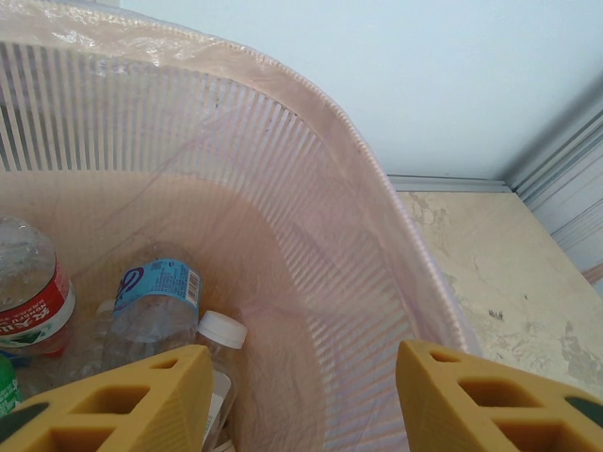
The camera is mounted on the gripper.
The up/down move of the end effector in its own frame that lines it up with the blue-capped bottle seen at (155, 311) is 10.8 cm down.
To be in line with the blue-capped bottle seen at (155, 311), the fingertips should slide 10.9 cm left.
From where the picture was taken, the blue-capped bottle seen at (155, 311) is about 27.5 cm away.
